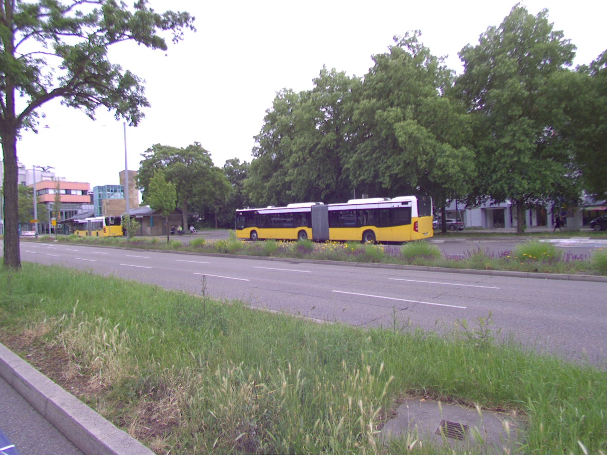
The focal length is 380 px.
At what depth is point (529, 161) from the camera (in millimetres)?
25615

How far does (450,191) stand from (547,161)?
6.07 meters

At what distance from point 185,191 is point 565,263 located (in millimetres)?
47612

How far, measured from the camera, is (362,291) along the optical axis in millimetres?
9205

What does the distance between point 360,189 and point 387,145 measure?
577 cm

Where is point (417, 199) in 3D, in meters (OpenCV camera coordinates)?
(6.98, -1.69, 23.85)

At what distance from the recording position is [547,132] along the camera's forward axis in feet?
86.3

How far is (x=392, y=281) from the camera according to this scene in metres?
11.0

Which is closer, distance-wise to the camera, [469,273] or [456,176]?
[469,273]

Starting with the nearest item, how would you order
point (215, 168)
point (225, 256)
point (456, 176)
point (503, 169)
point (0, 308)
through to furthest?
point (0, 308) → point (225, 256) → point (456, 176) → point (503, 169) → point (215, 168)

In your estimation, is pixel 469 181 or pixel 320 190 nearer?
pixel 469 181

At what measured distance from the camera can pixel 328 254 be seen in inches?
686

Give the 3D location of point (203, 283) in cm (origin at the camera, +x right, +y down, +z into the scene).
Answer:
(-283, 152, 1047)

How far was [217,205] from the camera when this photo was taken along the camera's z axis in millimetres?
78295

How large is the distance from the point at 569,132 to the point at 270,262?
896 inches

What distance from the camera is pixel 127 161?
33.5 m

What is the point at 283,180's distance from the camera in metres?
37.0

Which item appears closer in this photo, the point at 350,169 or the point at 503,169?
the point at 503,169

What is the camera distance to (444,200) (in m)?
28.4

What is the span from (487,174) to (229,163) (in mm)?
57017

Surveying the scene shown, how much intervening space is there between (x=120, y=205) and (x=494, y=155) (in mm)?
61254

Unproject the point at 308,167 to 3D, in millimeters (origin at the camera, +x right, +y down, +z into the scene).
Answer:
(351, -4979, 32061)

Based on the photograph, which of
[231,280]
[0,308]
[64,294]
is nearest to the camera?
[0,308]
